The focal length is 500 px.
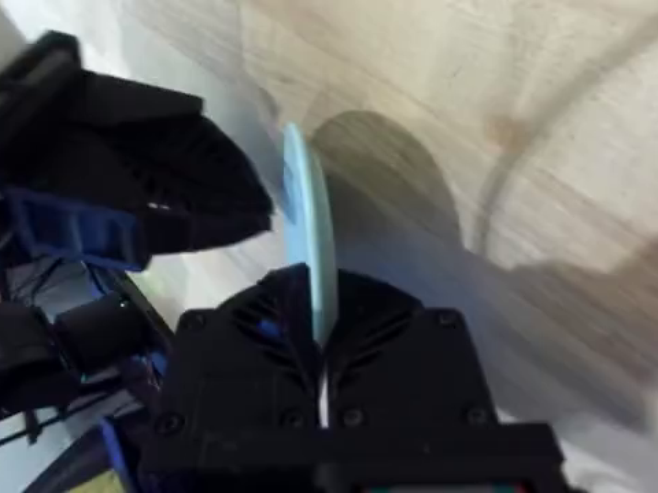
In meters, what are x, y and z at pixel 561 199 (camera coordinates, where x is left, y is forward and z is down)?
(-0.075, 0.164, -0.015)

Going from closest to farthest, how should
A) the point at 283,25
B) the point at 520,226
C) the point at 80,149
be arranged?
the point at 520,226
the point at 80,149
the point at 283,25

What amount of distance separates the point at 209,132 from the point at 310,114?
0.050m

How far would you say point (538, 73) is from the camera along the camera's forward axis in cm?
15.6

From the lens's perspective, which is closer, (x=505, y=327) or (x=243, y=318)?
(x=243, y=318)

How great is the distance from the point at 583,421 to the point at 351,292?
98 mm

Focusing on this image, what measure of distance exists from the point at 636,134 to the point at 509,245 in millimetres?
55

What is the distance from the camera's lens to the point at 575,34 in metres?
0.145

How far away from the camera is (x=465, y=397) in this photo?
0.396 ft

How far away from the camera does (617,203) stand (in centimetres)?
15.2

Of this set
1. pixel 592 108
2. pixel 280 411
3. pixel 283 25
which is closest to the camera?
pixel 280 411

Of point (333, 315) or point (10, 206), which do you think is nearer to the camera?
point (333, 315)

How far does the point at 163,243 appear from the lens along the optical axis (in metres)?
0.210

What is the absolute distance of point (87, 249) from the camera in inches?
8.03

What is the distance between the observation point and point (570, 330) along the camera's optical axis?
17.6 cm

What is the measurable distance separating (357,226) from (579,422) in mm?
118

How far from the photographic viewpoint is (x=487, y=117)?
17.2 cm

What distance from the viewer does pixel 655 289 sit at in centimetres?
15.3

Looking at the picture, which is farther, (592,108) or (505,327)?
(505,327)

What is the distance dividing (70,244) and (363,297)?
0.408 feet

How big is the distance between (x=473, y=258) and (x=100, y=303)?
1.216ft

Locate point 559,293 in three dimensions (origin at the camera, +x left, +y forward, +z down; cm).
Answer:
(-7.9, 17.5, 1.6)

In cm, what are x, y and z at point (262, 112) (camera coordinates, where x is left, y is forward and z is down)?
(3.4, 25.7, -6.9)
